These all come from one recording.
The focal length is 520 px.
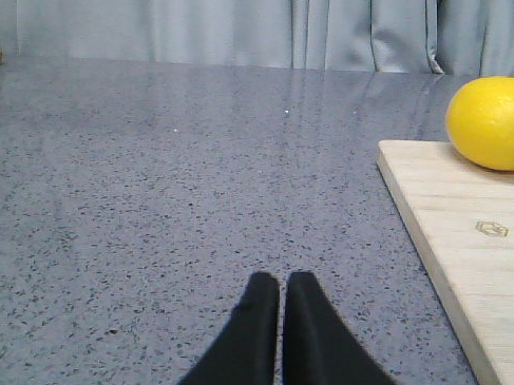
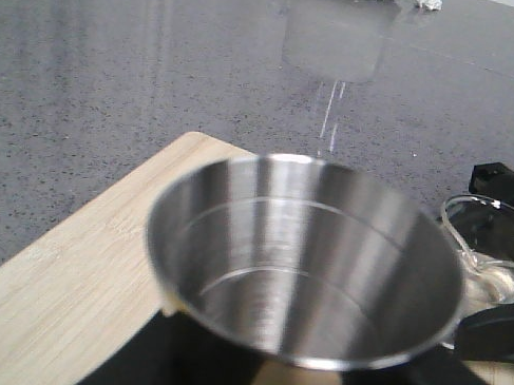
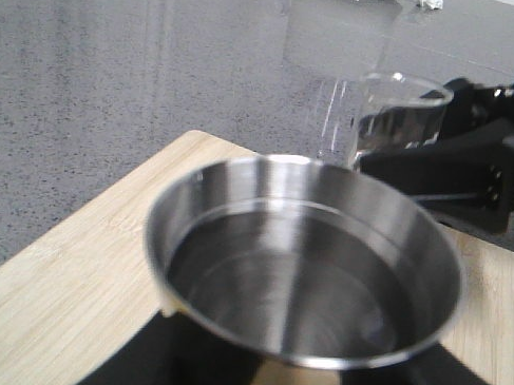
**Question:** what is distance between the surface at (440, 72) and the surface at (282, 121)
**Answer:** 30.9 centimeters

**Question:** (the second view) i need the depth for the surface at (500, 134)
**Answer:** 52.5 centimeters

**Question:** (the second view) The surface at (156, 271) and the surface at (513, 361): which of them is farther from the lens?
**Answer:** the surface at (513, 361)

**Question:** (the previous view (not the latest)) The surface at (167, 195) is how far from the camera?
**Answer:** 8.2 centimeters

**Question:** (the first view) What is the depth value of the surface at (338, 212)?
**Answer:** 34.1 centimeters

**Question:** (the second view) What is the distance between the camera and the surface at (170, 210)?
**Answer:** 8.3 centimeters

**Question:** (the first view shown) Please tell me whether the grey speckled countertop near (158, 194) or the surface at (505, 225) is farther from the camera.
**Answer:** the grey speckled countertop near (158, 194)

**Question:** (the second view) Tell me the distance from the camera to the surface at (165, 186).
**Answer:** 31.1 centimeters

